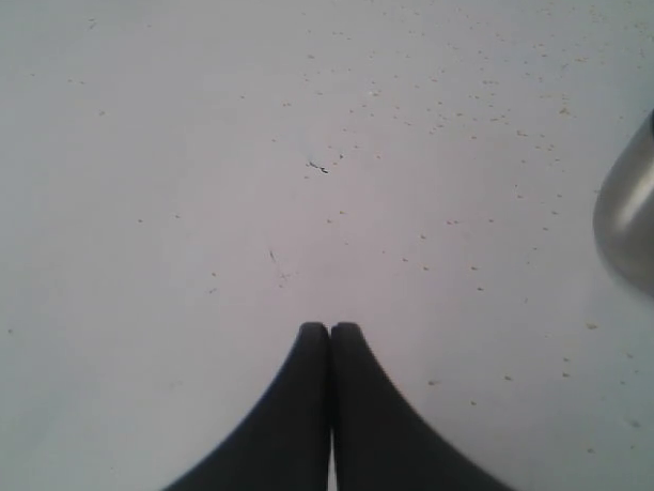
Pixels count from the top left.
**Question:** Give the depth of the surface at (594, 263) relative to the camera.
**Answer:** The depth is 26.3 centimetres.

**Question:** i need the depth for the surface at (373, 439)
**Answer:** Maybe 7.4 centimetres.

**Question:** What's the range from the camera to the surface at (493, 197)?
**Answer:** That's 29.3 centimetres.

